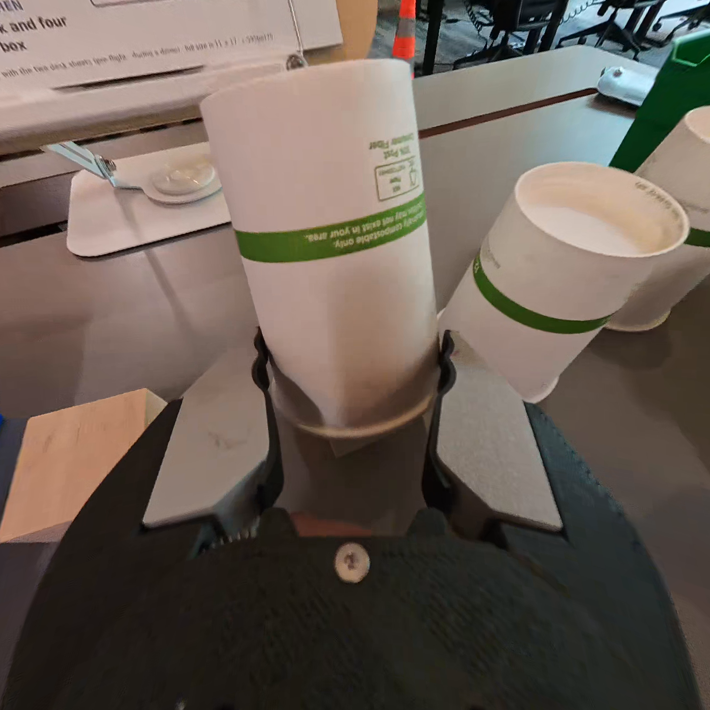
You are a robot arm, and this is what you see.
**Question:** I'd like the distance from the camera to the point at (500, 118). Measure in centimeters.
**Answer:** ~40.3 centimeters

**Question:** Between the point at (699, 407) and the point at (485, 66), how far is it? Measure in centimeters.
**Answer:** ~61.0 centimeters

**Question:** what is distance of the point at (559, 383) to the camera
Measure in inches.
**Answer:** ~7.8 inches

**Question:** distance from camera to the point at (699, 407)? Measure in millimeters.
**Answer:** ~188 millimeters

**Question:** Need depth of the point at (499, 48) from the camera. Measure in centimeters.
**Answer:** ~225.4 centimeters

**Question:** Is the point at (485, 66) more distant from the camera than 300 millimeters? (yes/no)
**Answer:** Yes

